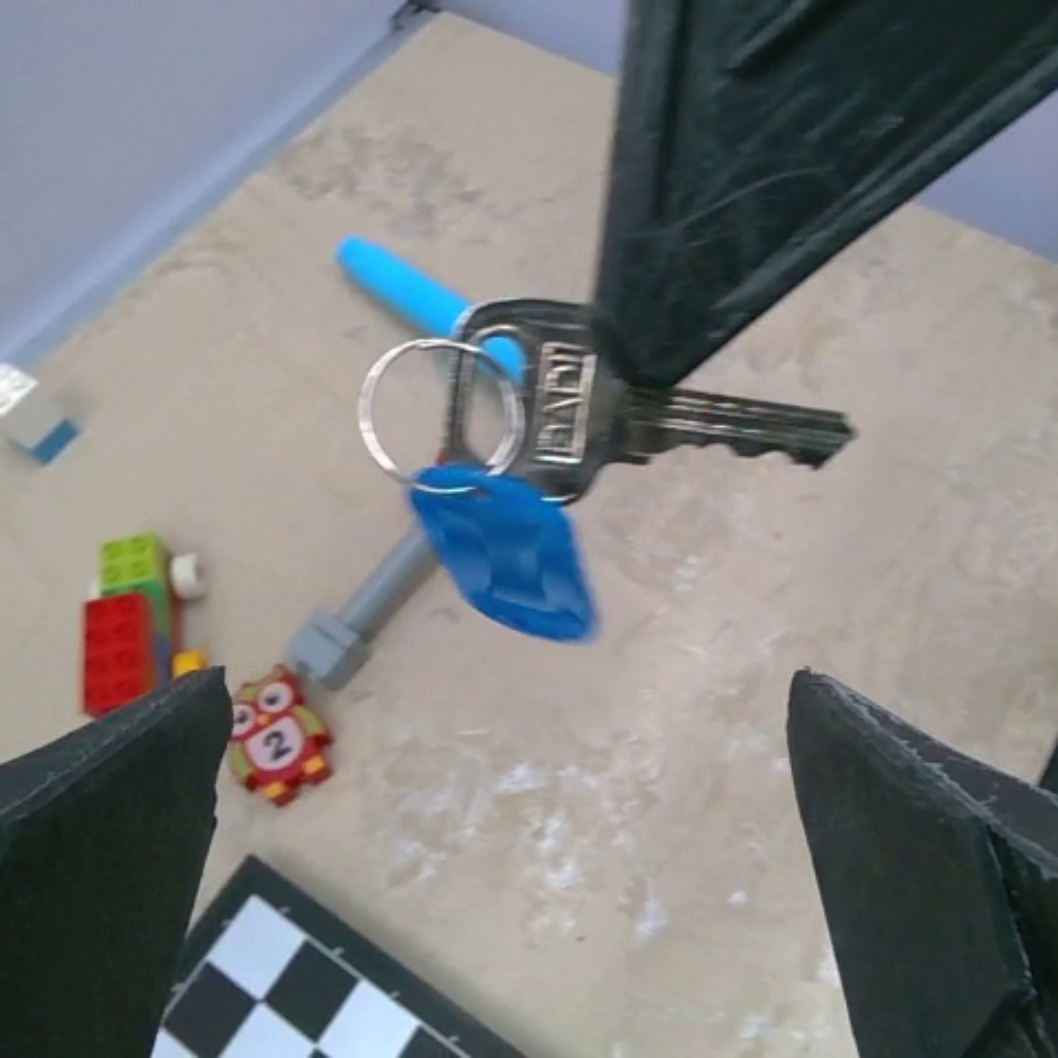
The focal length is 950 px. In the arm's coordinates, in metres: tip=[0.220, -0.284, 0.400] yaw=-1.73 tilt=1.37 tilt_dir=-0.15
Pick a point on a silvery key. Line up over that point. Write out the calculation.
Silvery key: pixel (646, 411)
Going straight down, the gripper lands at: (508, 692)
Offset right in the picture ≈ 0.020 m
Offset up in the picture ≈ 0.019 m
Picture right, in the arm's axes = (cos(yaw), sin(yaw)) = (cos(-1.73), sin(-1.73)) = (-0.159, -0.987)
Picture up, in the arm's axes = (-sin(yaw), cos(yaw)) = (0.987, -0.159)
Move = offset right × picture right + offset up × picture up = 0.020 × (-0.159, -0.987) + 0.019 × (0.987, -0.159) = (0.016, -0.023) m
Goal = tip + move = (0.220, -0.284) + (0.016, -0.023) = (0.236, -0.307) m
Length of the move = √(0.016² + (-0.023)²) = 0.028 m
Lined up before the move (within 0.02 m)? 0.028 ≥ 0.02, so no
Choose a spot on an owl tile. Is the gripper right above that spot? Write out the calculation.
Owl tile: pixel (274, 735)
Going straight down, the gripper lands at: (508, 692)
Offset right in the picture ≈ -0.162 m
Offset up in the picture ≈ 0.118 m (as if seen from straight overhead; perspective puts the point's pixel below the landing spot)
Picture right, in the arm's axes = (cos(yaw), sin(yaw)) = (cos(-1.73), sin(-1.73)) = (-0.159, -0.987)
Picture up, in the arm's axes = (-sin(yaw), cos(yaw)) = (0.987, -0.159)
Move = offset right × picture right + offset up × picture up = -0.162 × (-0.159, -0.987) + 0.118 × (0.987, -0.159) = (0.142, 0.141) m
Goal = tip + move = (0.220, -0.284) + (0.142, 0.141) = (0.362, -0.143) m
Length of the move = √(0.142² + 0.141²) = 0.200 m
Lined up (within 0.02 m)? 0.200 ≥ 0.02, so no
